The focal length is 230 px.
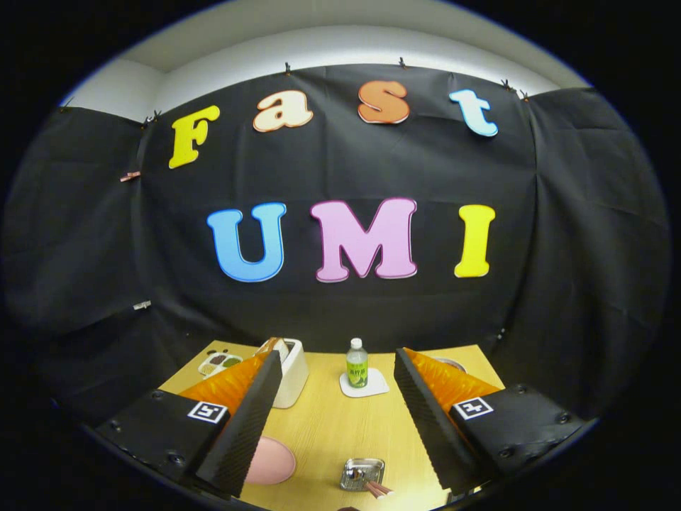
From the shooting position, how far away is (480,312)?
832 mm

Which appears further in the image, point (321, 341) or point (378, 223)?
point (321, 341)

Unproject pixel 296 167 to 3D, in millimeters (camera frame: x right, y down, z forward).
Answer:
(-160, -369, 779)

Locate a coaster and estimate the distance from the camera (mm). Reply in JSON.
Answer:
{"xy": [369, 386], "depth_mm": 609}

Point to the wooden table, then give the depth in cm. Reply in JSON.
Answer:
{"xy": [327, 425], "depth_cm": 45.4}

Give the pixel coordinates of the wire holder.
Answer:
(362, 473)

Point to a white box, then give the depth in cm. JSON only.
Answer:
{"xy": [294, 372], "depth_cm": 57.6}

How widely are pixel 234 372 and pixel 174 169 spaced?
115.4 centimetres

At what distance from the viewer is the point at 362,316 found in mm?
859

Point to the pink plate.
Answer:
(271, 461)

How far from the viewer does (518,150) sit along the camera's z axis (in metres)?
0.693

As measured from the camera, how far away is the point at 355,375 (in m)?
0.580

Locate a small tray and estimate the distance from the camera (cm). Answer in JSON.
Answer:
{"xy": [219, 363], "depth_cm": 74.5}

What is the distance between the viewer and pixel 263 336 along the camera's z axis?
91.9 cm

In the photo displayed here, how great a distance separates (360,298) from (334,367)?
1.039 ft

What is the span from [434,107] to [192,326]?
161.2cm

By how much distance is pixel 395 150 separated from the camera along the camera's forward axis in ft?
2.453

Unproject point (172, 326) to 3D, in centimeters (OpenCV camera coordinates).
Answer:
(-90.0, 42.2, 95.3)

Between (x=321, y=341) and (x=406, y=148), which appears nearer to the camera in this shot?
(x=406, y=148)

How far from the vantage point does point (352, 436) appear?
403 millimetres

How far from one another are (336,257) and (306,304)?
24.5 centimetres

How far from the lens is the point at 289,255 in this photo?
836 mm
